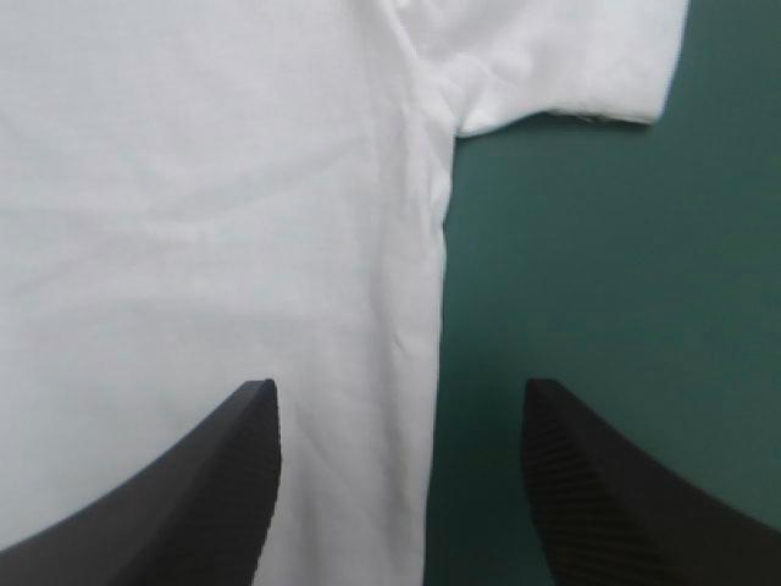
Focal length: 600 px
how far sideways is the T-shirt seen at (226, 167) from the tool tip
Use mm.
Left: 50 mm

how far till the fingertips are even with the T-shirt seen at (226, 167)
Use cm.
7.4 cm

